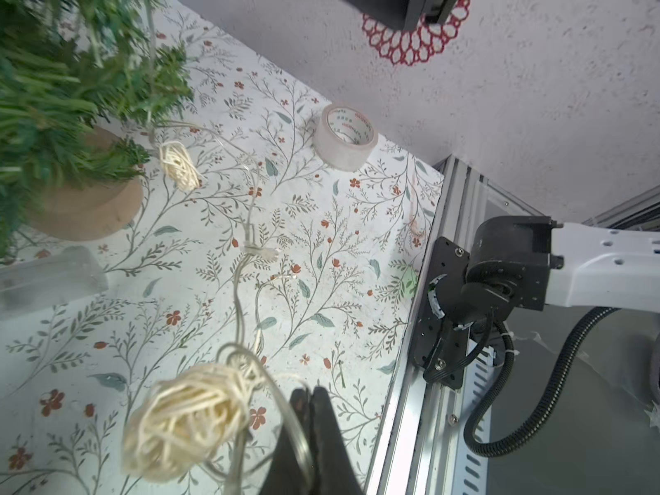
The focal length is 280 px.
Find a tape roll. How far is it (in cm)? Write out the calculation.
Location: (333, 145)
Edges: (318, 125), (371, 152)
Size in pixels = √((371 − 318)² + (152 − 125)²) = 59 px
Real size ≈ 8.9 cm
Depth = focal length × real size / size in pixels = 280 × 8.9 / 59 = 42.2 cm
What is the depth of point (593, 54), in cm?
38.8
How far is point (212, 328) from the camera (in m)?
0.287
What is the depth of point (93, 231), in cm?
28.3
